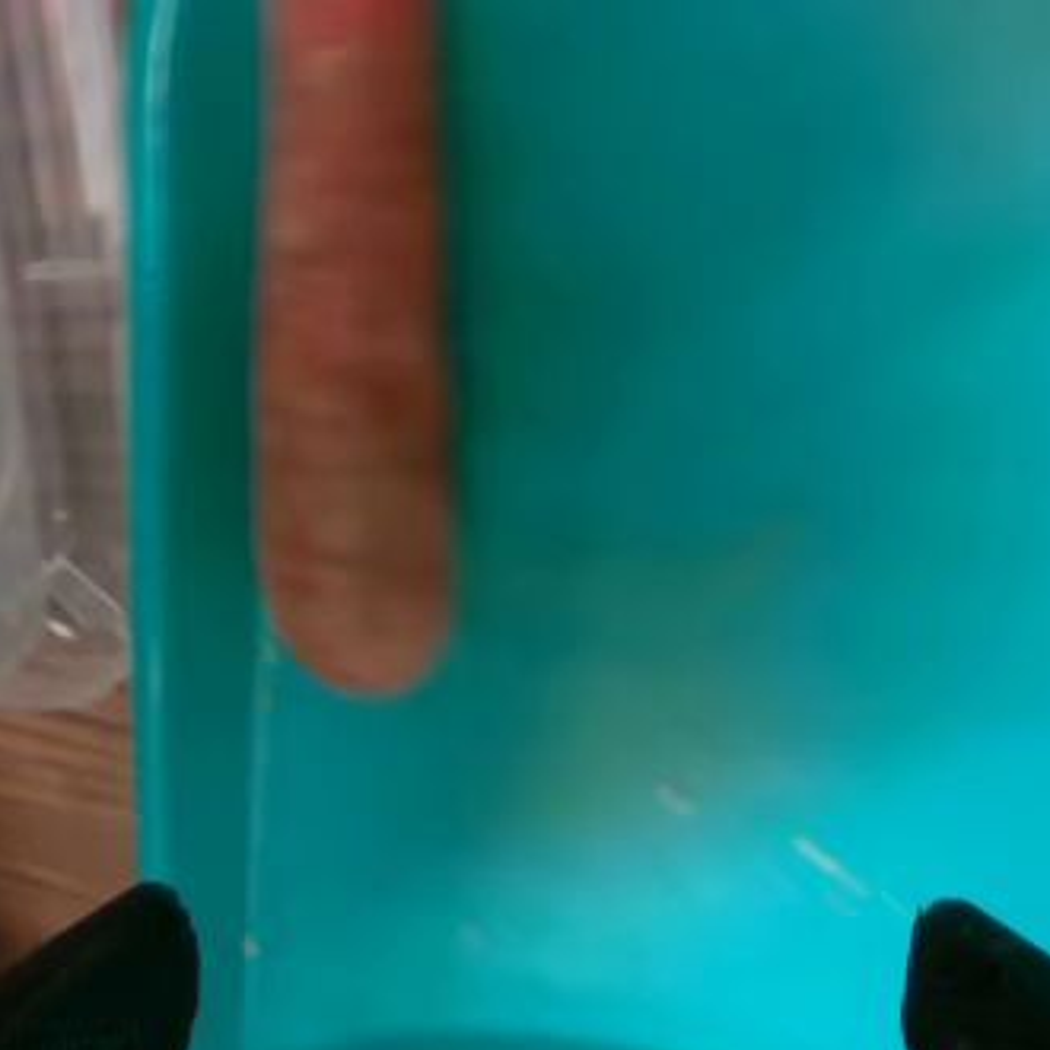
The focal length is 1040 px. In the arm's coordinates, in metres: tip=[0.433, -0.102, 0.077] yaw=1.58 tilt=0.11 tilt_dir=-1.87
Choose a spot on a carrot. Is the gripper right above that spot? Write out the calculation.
Carrot: at (348, 386)
Spot straight below the gripper: (597, 592)
Error right in the picture ≈ -0.035 m
Error up in the picture ≈ 0.034 m
Picture right, in the arm's axes = (cos(yaw), sin(yaw)) = (cos(1.58), sin(1.58)) = (-0.009, 1.000)
Picture up, in the arm's axes = (-sin(yaw), cos(yaw)) = (-1.000, -0.009)
Move = error right × picture right + error up × picture up = -0.035 × (-0.009, 1.000) + 0.034 × (-1.000, -0.009) = (-0.034, -0.035) m
Target = tip + move = (0.433, -0.102) + (-0.034, -0.035) = (0.399, -0.137) m
Length of the move = √((-0.034)² + (-0.035)²) = 0.049 m
Lined up (within 0.02 m)? 0.049 ≥ 0.02, so no
